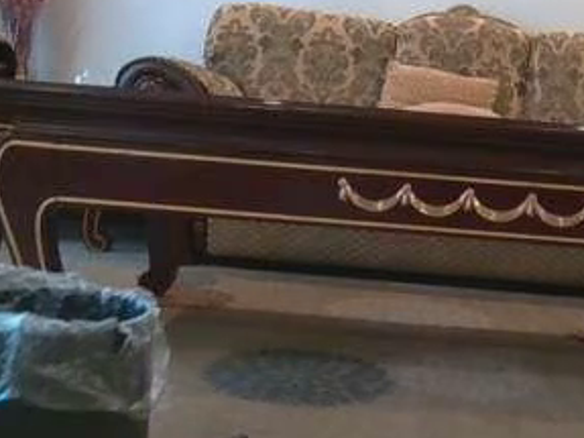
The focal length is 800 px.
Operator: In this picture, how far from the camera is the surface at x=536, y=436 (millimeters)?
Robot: 1250mm
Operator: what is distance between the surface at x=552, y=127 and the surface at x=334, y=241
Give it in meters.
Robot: 1.378m
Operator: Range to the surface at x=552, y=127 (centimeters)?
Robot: 129.4cm
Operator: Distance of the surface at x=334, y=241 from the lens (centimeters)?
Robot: 262.1cm
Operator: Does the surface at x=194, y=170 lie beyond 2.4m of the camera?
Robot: no
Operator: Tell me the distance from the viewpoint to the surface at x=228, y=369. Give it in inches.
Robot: 61.9in
